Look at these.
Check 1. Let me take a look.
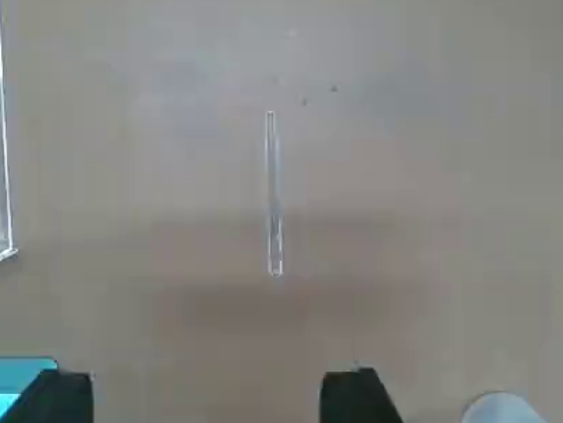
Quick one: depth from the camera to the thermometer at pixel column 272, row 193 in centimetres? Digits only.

56.9

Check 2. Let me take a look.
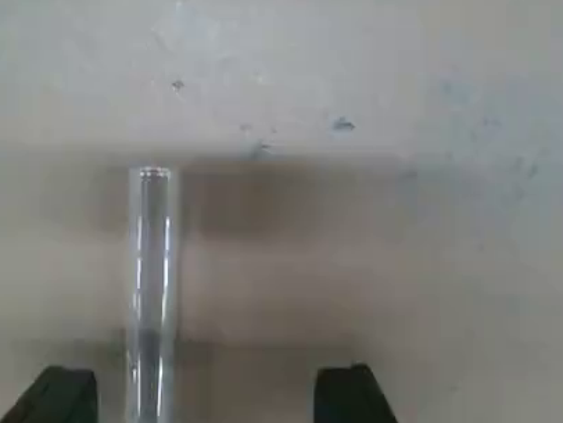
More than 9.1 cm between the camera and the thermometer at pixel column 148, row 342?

Yes

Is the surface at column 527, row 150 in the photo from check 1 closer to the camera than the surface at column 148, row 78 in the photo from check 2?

No

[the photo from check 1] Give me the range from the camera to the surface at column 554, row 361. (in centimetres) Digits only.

62.6

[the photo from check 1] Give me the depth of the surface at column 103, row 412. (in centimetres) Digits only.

59.2

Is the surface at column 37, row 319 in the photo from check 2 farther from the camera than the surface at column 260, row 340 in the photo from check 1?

No

